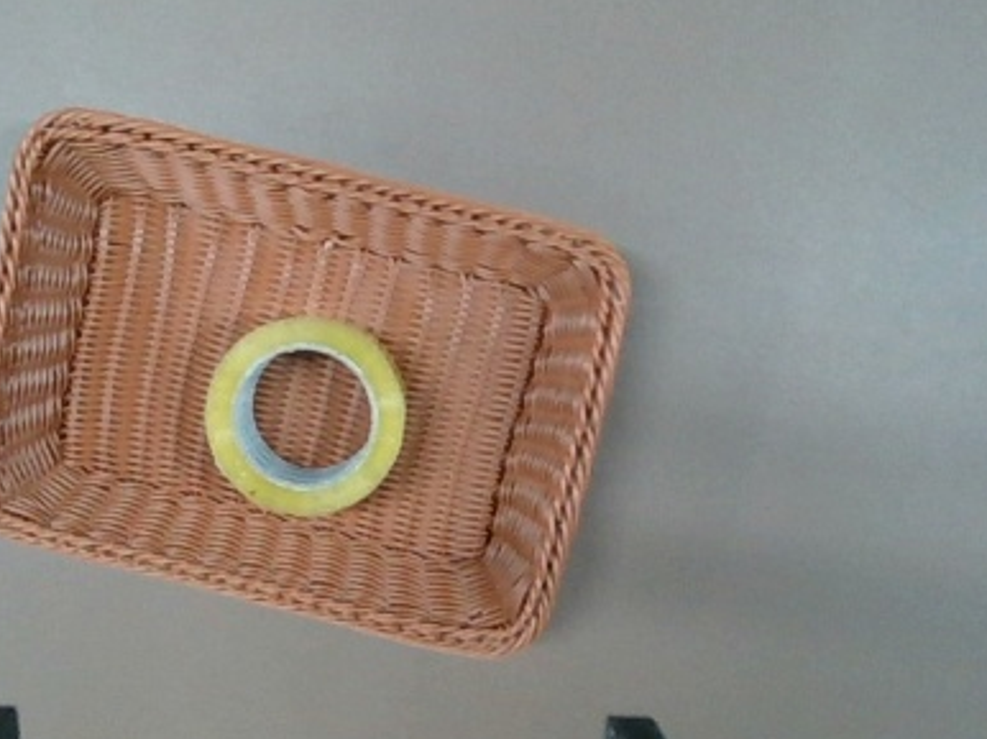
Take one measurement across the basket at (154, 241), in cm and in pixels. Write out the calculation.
Actual span ≈ 24.4 cm
Edges: (233, 594), (339, 170)
Span in the image = √((339 − 233)² + (594 − 170)²) = 437 px
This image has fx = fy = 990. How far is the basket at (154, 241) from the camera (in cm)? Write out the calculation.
Distance from the camera = focal length × actual span ÷ span in the image = 990 × 24.4 ÷ 437 = 55.3 cm
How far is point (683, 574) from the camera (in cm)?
60.9
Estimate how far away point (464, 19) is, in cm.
58.2
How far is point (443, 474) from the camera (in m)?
0.609
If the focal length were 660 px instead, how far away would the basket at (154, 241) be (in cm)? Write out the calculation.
Distance from the camera = focal length × actual span ÷ span in the image = 660 × 24.4 ÷ 437 = 36.9 cm
